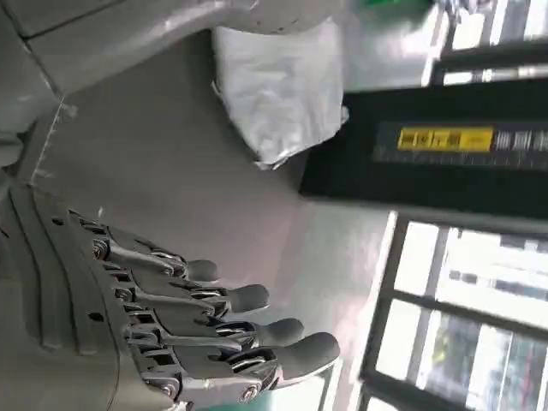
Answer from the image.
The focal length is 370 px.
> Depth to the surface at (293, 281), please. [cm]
~46.4 centimetres
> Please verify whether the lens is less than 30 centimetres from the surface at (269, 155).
Nope
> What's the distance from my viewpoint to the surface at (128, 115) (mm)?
~267 millimetres
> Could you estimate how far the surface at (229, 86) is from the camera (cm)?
~32.9 centimetres
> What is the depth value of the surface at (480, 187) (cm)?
~32.8 centimetres
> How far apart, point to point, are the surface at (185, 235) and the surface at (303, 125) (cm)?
~17.0 centimetres
